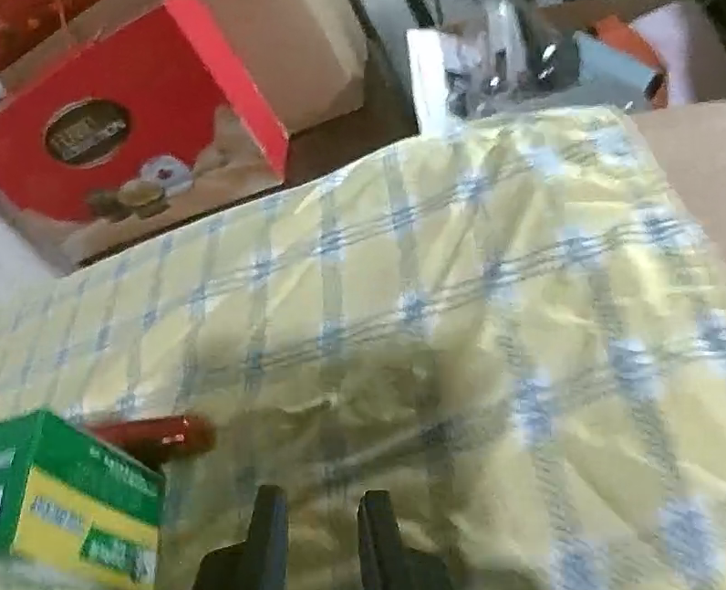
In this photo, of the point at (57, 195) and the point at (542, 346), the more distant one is the point at (57, 195).
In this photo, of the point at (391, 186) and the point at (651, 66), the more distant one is the point at (651, 66).
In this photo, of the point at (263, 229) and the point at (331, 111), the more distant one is the point at (331, 111).
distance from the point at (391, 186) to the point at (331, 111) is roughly 0.451 m
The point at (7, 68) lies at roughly 0.537 m from the camera.
